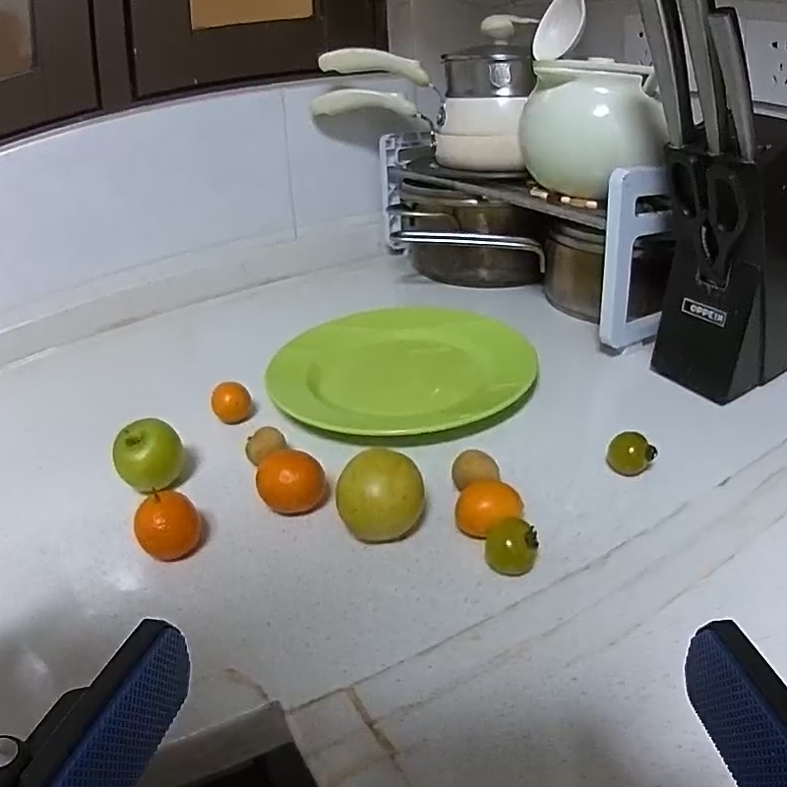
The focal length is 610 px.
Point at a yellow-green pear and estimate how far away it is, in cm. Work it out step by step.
Location: (381, 494)
Endpoints: (374, 448), (385, 543)
Apparent span = √((385 − 374)² + (543 − 448)²) = 96 px
Physical span ≈ 5.2 cm
Distance from the camera = focal length × physical span ÷ apparent span = 610 × 5.2 ÷ 96 = 33.0 cm
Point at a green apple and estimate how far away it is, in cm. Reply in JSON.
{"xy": [149, 452], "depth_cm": 36.0}
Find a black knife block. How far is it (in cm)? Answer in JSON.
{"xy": [735, 278], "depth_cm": 41.2}
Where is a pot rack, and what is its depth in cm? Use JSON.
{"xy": [633, 258], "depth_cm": 49.2}
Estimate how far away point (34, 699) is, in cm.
24.3
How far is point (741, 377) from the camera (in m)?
0.45
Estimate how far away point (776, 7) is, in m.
0.40
